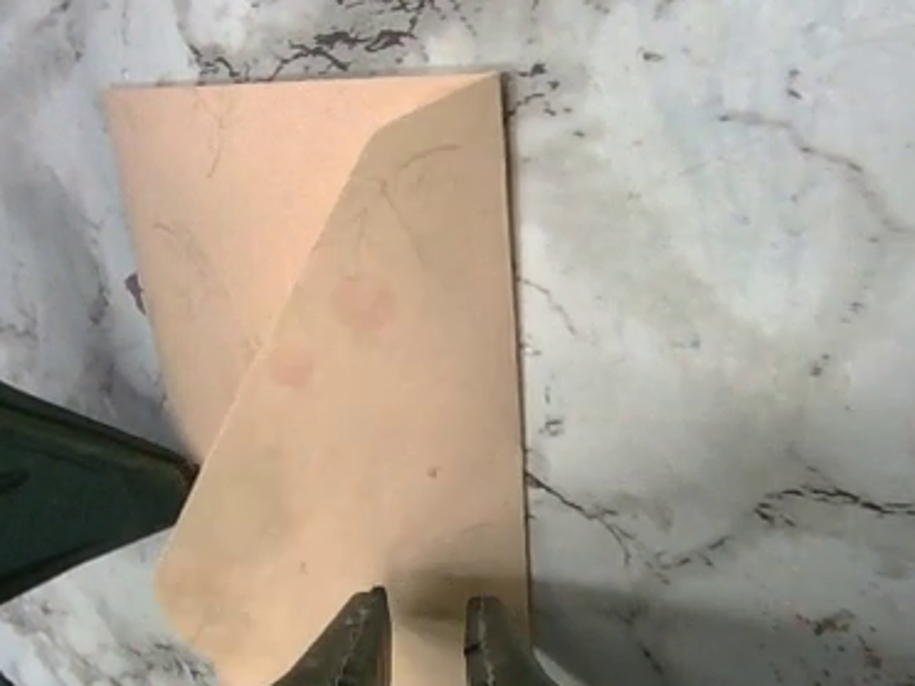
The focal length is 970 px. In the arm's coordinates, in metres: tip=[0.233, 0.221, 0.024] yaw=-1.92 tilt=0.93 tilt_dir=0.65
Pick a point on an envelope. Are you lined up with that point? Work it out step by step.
Envelope: pixel (321, 223)
Where the gripper would land, going straight down: (485, 589)
Offset right in the image ≈ -0.034 m
Offset up in the image ≈ 0.055 m
Image right, in the arm's axes = (cos(yaw), sin(yaw)) = (cos(-1.92), sin(-1.92)) = (-0.342, -0.940)
Image up, in the arm's axes = (-sin(yaw), cos(yaw)) = (0.940, -0.342)
Move = offset right · image right + offset up · image up = -0.034 · (-0.342, -0.940) + 0.055 · (0.940, -0.342) = (0.063, 0.013) m
New position = tip + move = (0.233, 0.221) + (0.063, 0.013) = (0.296, 0.234) m
Length of the move = √(0.063² + 0.013²) = 0.064 m
Lined up (within 0.02 m)? 0.064 ≥ 0.02, so no
